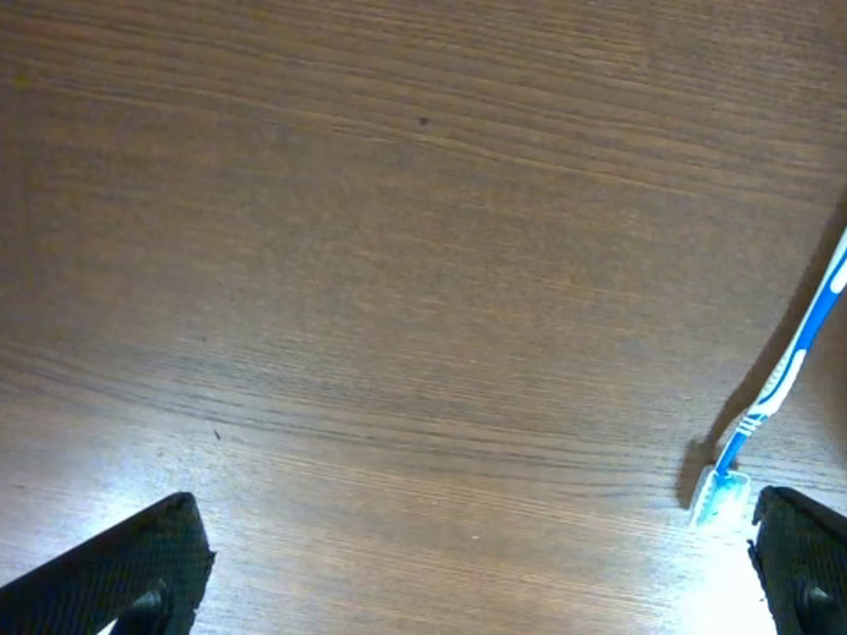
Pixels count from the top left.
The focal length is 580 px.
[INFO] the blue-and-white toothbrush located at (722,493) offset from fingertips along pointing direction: 163 millimeters
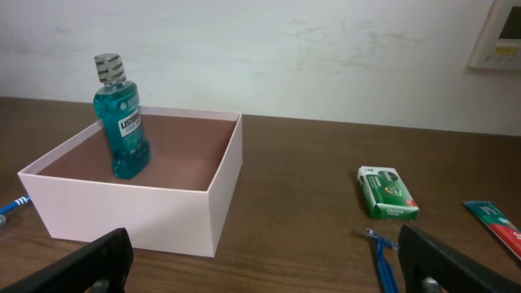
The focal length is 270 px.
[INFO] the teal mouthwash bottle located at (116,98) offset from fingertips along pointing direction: 262 millimeters
